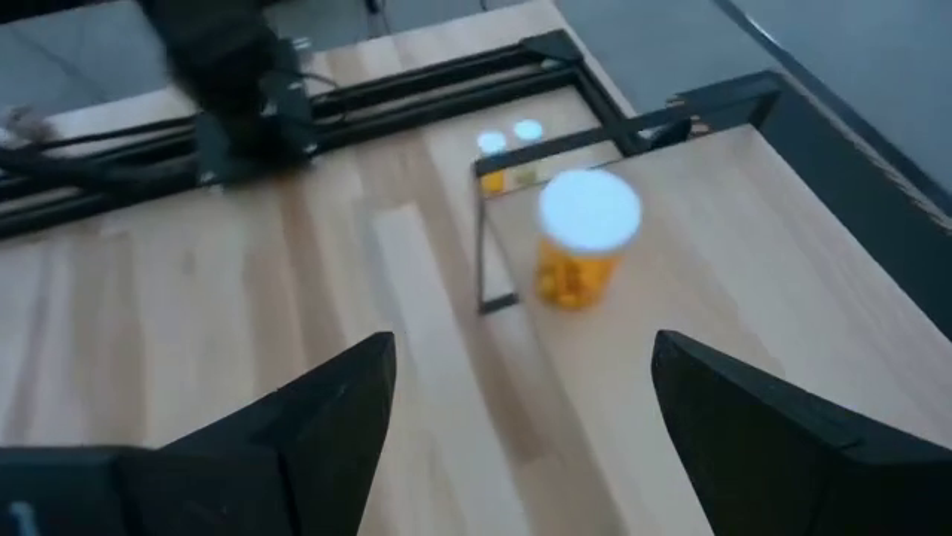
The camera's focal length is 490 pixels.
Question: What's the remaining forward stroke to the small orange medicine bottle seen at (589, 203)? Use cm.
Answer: 12.3

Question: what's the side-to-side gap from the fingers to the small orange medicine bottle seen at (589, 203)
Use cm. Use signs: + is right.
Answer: +3.9

